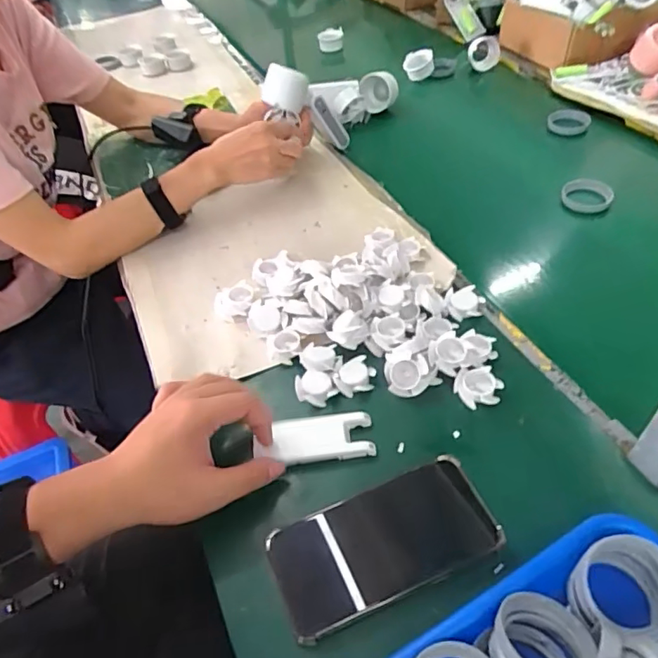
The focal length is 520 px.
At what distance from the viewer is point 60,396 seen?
2.858 ft

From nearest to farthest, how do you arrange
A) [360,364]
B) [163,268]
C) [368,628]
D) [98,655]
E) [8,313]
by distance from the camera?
1. [368,628]
2. [98,655]
3. [360,364]
4. [163,268]
5. [8,313]

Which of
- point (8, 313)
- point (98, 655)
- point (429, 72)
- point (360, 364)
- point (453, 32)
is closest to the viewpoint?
point (98, 655)

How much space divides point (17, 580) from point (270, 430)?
7.95 inches

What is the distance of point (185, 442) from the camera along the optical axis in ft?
1.266

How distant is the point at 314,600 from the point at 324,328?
25.1 centimetres

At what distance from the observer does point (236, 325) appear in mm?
574

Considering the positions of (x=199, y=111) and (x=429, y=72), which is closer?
(x=199, y=111)

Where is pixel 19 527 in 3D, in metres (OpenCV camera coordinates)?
(-0.211, 0.136, 0.357)

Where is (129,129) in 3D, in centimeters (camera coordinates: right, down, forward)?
(-34.3, -34.3, 89.8)

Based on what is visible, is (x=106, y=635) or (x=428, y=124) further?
(x=428, y=124)

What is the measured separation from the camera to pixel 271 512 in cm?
43.4

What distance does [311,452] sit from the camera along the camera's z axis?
444 mm

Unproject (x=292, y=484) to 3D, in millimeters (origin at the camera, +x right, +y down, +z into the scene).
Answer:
(-31, 133, 449)

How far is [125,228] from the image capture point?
0.664m

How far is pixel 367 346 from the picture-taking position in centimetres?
52.3

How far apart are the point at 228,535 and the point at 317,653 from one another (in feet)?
0.378

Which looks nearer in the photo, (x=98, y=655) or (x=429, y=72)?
(x=98, y=655)

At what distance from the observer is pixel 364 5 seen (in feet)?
5.096

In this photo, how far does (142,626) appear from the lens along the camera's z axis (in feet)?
1.338

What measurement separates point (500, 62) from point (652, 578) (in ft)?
3.222

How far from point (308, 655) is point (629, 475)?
0.278m

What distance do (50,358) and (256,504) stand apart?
0.559m
